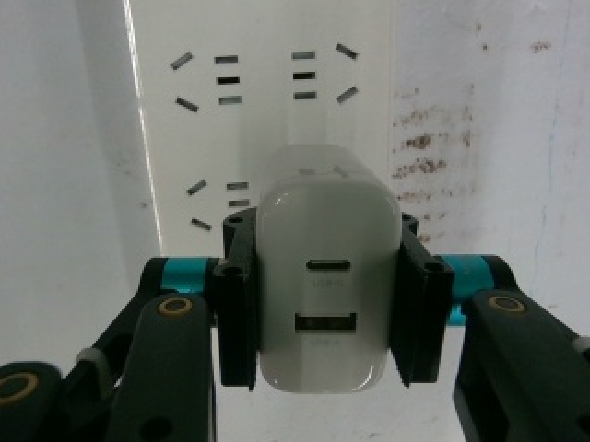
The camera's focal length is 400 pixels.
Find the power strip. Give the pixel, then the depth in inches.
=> column 262, row 111, 5 inches
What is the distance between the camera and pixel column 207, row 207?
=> ~6 inches
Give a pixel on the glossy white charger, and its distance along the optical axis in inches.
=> column 329, row 284, 3 inches
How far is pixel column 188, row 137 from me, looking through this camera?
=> ~5 inches
